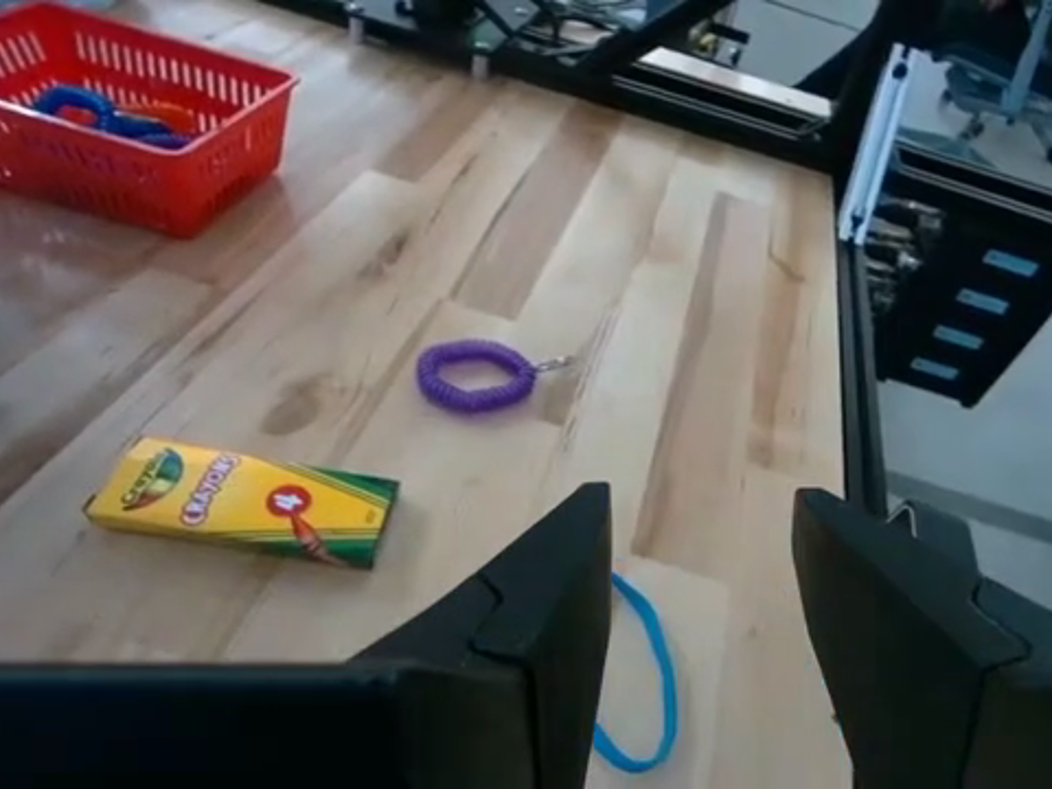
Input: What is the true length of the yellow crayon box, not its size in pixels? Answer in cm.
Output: I'd guess 9.7 cm.
